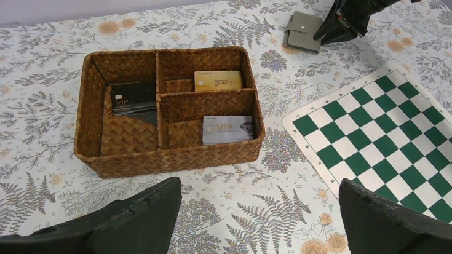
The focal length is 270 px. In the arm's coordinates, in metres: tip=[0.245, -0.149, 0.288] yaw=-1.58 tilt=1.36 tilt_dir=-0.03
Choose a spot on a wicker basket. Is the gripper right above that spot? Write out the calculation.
Wicker basket: pixel (152, 156)
Where the gripper would land: (236, 248)
Error right in the picture ≈ -0.125 m
Error up in the picture ≈ 0.109 m
Picture right, in the arm's axes = (cos(yaw), sin(yaw)) = (cos(-1.58), sin(-1.58)) = (-0.009, -1.000)
Picture up, in the arm's axes = (-sin(yaw), cos(yaw)) = (1.000, -0.009)
Move = error right · picture right + error up · picture up = -0.125 · (-0.009, -1.000) + 0.109 · (1.000, -0.009) = (0.110, 0.124) m
New position = tip + move = (0.245, -0.149) + (0.110, 0.124) = (0.355, -0.025) m
Distance to move = √(0.110² + 0.124²) = 0.166 m
Lined up (within 0.02 m)? 0.166 ≥ 0.02, so no
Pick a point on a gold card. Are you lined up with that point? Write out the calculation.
Gold card: pixel (211, 80)
Where the gripper would land: (236, 248)
Error right in the picture ≈ -0.063 m
Error up in the picture ≈ 0.286 m
Picture right, in the arm's axes = (cos(yaw), sin(yaw)) = (cos(-1.58), sin(-1.58)) = (-0.009, -1.000)
Picture up, in the arm's axes = (-sin(yaw), cos(yaw)) = (1.000, -0.009)
Move = error right · picture right + error up · picture up = -0.063 · (-0.009, -1.000) + 0.286 · (1.000, -0.009) = (0.287, 0.060) m
New position = tip + move = (0.245, -0.149) + (0.287, 0.060) = (0.532, -0.089) m
Distance to move = √(0.287² + 0.060²) = 0.293 m
Lined up (within 0.02 m)? 0.293 ≥ 0.02, so no
